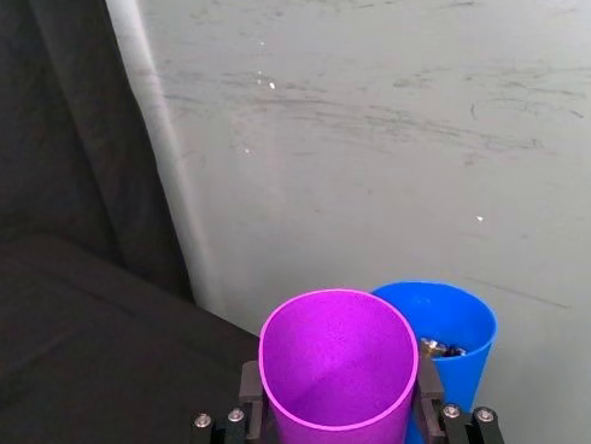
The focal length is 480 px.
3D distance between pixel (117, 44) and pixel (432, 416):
85.1 cm.
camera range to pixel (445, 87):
52.0 cm.
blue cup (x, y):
(450, 320)
